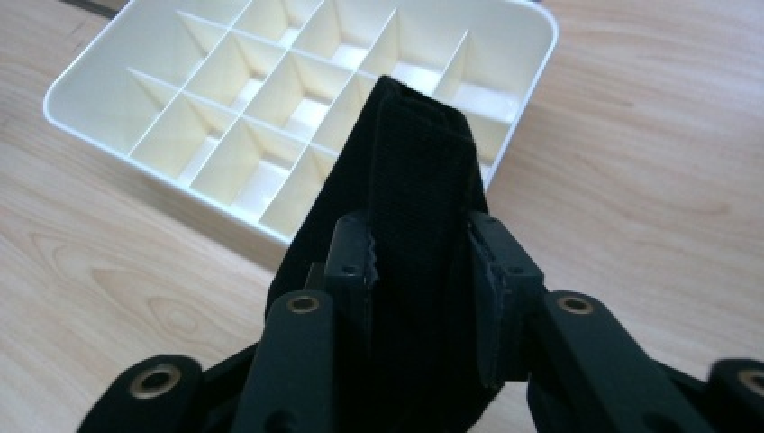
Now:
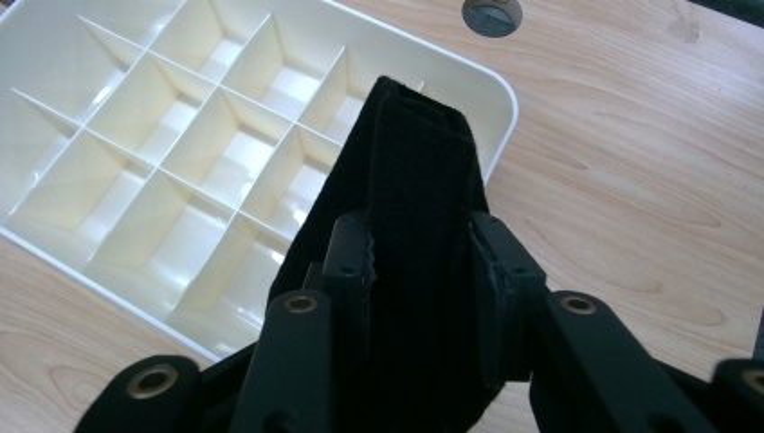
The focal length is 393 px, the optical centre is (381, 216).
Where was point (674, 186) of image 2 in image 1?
[730, 114]
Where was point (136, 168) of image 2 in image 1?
[216, 134]
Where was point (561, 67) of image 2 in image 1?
[599, 20]
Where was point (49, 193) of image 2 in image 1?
[152, 147]
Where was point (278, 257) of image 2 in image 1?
hidden
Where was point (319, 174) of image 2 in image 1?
hidden
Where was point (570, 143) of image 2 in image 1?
[614, 84]
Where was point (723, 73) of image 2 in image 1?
out of view
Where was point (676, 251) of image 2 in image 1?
[739, 174]
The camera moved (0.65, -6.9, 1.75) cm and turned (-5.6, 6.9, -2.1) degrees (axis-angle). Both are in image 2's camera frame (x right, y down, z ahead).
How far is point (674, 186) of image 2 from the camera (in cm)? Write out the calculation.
Match in image 1: (730, 114)
Lens distortion: small
Without the rotation = (730, 114) rotated by (5.6, -6.9, 2.1) degrees = (665, 95)
Shift in y = 95 − 186 = -91 px
Pixels from centre = 95 − 216 = -121 px
Depth = (focal length × move down − pixels from centre × move ahead) / shift = (393 × (-6.9) − (-121) × 1.75) / (-91) = (-2711.7 − (-211.75)) / (-91) = -2499.95 / (-91) = 27.5 cm
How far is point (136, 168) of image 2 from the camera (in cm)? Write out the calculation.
Match in image 1: (216, 134)
Lens distortion: small
Without the rotation = (216, 134) rotated by (5.6, -6.9, 2.1) degrees = (156, 79)
Shift in y = 79 − 168 = -89 px
Pixels from centre = 79 − 216 = -137 px
Depth = (focal length × move down − pixels from centre × move ahead) / shift = (393 × (-6.9) − (-137) × 1.75) / (-89) = (-2711.7 − (-239.75)) / (-89) = -2471.95 / (-89) = 27.8 cm
